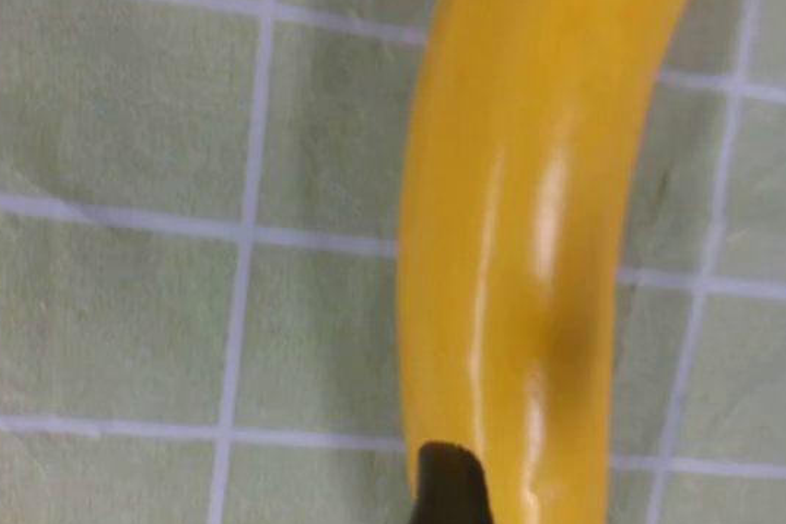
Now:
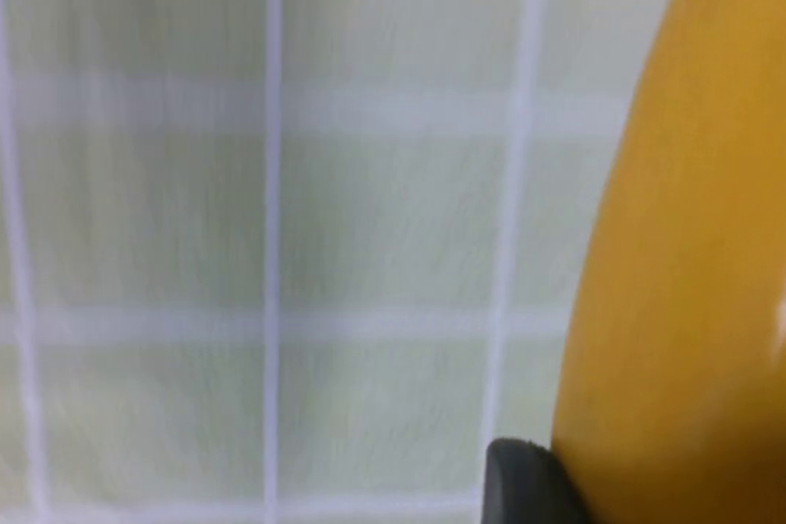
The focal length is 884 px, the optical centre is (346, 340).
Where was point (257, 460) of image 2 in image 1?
[232, 175]
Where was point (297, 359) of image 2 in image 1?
[294, 51]
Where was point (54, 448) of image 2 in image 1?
out of view
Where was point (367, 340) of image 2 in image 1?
[378, 42]
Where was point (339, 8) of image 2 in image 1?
out of view
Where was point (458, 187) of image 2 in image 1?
out of view
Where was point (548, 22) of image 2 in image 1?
out of view
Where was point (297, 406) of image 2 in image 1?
[286, 113]
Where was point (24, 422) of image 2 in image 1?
out of view
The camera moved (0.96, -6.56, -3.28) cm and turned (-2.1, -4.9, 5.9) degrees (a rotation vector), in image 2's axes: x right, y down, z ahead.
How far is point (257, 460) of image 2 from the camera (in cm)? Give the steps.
In image 1: (232, 175)
Lens distortion: small
Without the rotation = (232, 175) rotated by (2.1, 4.9, -5.9) degrees = (290, 151)
Shift in y = 151 - 460 = -309 px
Pixels from centre = 151 - 340 = -189 px
Depth = (focal length · move down - pixels from centre · move ahead) / shift = (884 · (-6.56) - (-189) · (-3.28)) / (-309) = (-5799.04 - 619.92) / (-309) = -6418.96 / (-309) = 20.8 cm
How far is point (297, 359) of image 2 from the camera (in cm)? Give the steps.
In image 1: (294, 51)
Lens distortion: small
Without the rotation = (294, 51) rotated by (2.1, 4.9, -5.9) degrees = (338, 19)
Shift in y = 19 - 359 = -340 px
Pixels from centre = 19 - 340 = -321 px
Depth = (focal length · move down - pixels from centre · move ahead) / shift = (884 · (-6.56) - (-321) · (-3.28)) / (-340) = (-5799.04 - 1052.88) / (-340) = -6851.92 / (-340) = 20.2 cm
